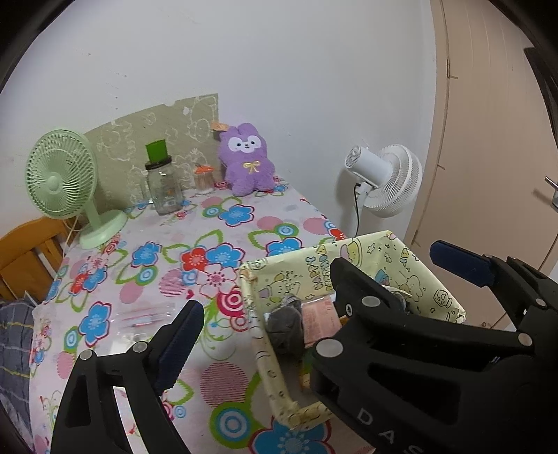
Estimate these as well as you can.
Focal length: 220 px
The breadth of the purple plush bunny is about 12.2 centimetres.
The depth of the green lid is 40.8 centimetres.
